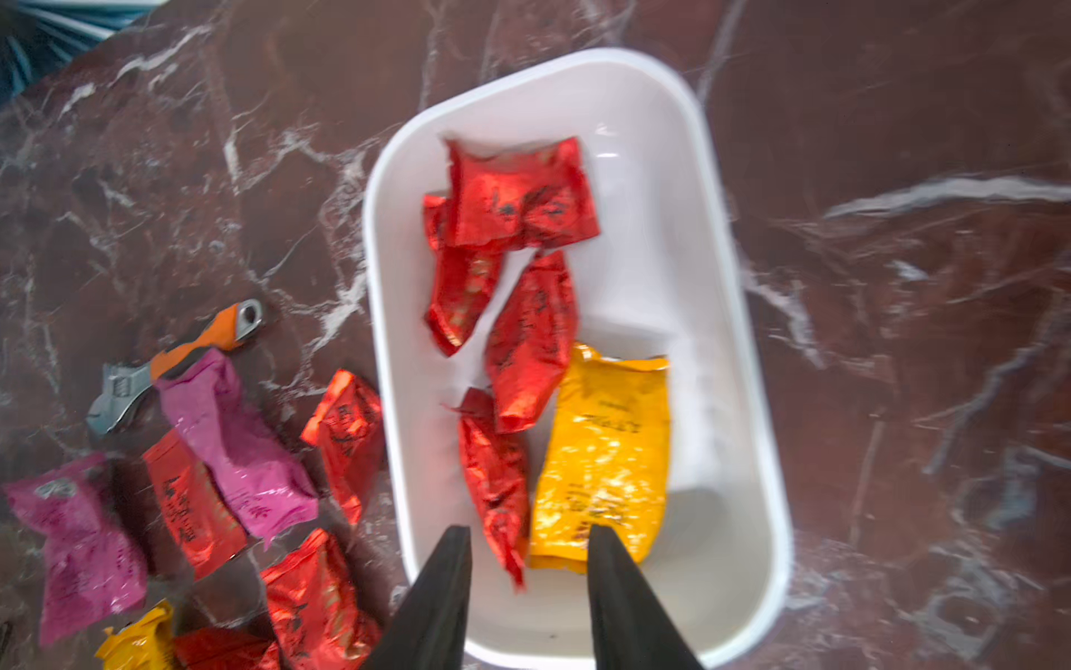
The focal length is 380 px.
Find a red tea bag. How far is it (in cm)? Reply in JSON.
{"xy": [492, 454], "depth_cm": 18.6}
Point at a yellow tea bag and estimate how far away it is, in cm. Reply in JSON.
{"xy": [608, 454], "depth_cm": 18.3}
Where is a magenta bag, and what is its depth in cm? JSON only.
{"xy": [262, 480], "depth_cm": 24.4}
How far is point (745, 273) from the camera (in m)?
0.206
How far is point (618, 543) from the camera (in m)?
0.085
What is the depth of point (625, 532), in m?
0.184
